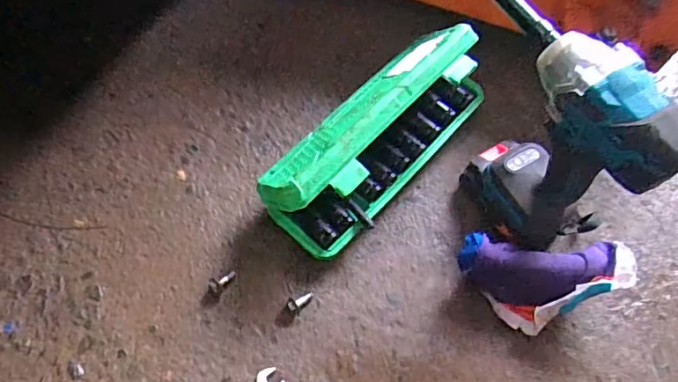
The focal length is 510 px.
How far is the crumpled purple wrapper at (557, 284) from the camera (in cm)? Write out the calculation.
Endpoints: (459, 268), (636, 281)
Physical size: about 17.7 cm
Size in the image = sqrt((636 - 459)^2 + (281 - 268)^2) = 177 px
Depth = focal length * physical size / size in the image = 510 * 17.7 / 177 = 51.0 cm
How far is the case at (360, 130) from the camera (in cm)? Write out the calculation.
Endpoints: (273, 221), (479, 35)
Physical size: about 30.0 cm
Size in the image = sqrt((479 - 273)^2 + (221 - 35)^2) = 278 px
Depth = focal length * physical size / size in the image = 510 * 30.0 / 278 = 55.0 cm
